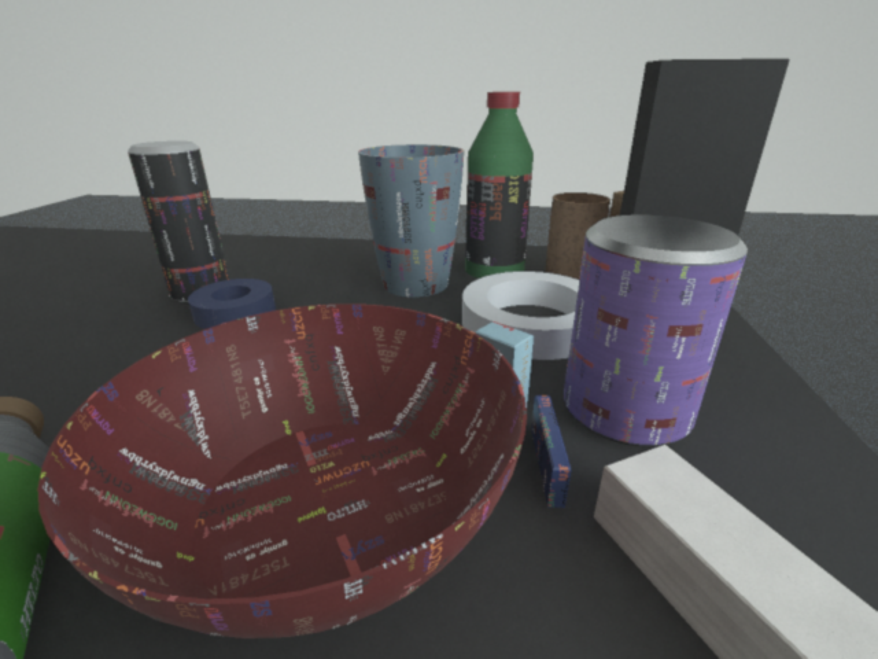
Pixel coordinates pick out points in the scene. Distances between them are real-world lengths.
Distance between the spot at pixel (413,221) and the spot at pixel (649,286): 9.0 inches
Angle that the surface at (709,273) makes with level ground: 90°
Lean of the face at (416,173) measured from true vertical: 3°
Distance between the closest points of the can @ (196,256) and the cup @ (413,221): 5.2 inches
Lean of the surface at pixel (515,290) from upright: 0°
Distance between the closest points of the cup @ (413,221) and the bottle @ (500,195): 0.6 inches
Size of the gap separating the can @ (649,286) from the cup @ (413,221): 6.4 inches
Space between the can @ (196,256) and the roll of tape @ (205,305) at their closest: 0.2 inches
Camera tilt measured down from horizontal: 27°
